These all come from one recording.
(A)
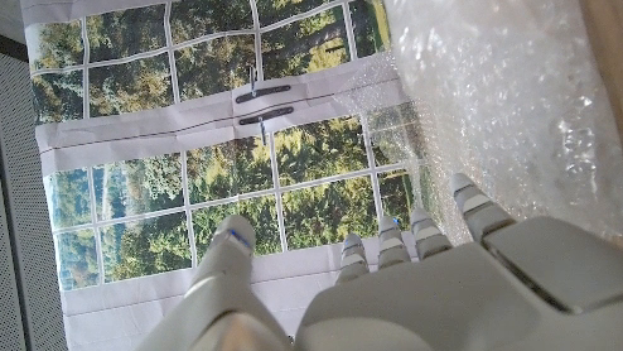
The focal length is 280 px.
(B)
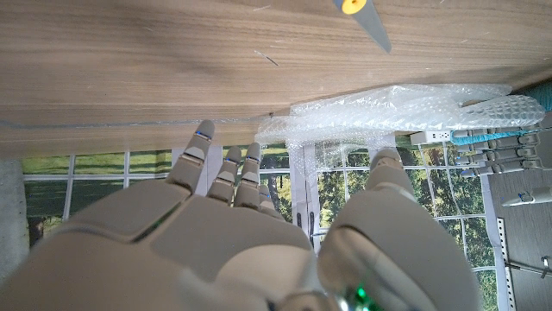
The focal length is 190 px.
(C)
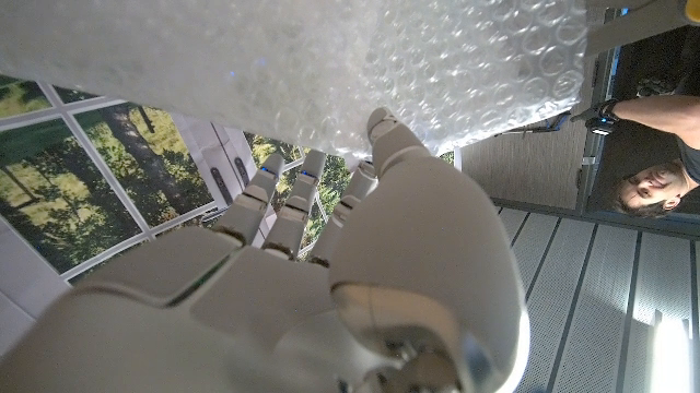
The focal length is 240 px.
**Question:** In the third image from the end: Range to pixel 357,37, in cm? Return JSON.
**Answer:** {"answer_cm": 57.8}

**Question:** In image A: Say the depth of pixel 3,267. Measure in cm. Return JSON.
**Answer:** {"answer_cm": 114.0}

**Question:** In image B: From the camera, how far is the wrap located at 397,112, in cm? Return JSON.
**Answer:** {"answer_cm": 29.6}

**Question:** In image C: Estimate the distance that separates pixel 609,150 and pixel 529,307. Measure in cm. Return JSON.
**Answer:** {"answer_cm": 97.7}

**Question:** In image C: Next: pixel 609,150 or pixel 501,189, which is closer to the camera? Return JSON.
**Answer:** {"answer": "pixel 609,150"}

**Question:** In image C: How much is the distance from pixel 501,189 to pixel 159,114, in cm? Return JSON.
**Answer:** {"answer_cm": 222.7}

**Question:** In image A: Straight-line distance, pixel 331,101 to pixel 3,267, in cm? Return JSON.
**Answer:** {"answer_cm": 138.2}

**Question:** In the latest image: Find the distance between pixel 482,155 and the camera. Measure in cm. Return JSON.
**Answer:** {"answer_cm": 198.6}

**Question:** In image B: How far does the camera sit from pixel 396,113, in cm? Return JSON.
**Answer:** {"answer_cm": 29.6}

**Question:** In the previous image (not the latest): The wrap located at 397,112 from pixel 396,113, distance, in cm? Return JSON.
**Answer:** {"answer_cm": 0.2}

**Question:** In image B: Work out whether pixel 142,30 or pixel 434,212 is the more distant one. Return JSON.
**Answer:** {"answer": "pixel 434,212"}

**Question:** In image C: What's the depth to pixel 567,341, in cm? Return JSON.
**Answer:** {"answer_cm": 121.4}

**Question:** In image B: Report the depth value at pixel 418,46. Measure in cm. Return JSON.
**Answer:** {"answer_cm": 21.5}

